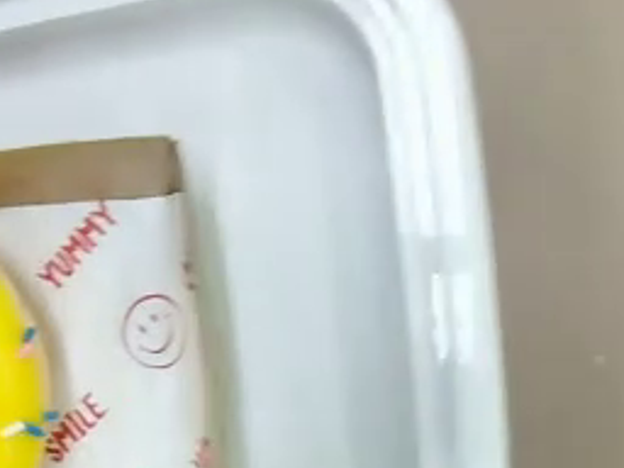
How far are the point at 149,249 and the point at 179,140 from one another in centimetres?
2.7

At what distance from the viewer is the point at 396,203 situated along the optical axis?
18.8 cm

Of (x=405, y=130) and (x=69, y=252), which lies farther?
(x=69, y=252)

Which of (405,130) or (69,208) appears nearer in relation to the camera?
(405,130)

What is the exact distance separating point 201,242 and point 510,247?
2.88 inches

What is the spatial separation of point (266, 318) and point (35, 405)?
57mm

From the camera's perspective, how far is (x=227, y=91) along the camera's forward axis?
206 millimetres

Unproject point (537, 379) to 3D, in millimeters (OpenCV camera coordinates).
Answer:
(54, 33, 205)

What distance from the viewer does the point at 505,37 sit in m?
0.21

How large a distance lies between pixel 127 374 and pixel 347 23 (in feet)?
0.32

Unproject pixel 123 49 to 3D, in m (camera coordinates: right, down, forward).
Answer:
(-0.044, -0.045, 0.208)

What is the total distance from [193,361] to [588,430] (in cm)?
9.7

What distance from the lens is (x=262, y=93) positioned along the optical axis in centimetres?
20.4

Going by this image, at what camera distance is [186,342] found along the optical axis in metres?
0.21

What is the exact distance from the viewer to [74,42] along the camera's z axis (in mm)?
206

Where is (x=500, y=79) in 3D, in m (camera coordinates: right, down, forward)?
(0.046, -0.038, 0.208)

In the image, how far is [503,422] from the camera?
0.591ft

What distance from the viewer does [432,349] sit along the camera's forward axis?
0.18 m

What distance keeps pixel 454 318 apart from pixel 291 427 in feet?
0.16

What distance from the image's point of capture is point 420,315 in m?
0.18
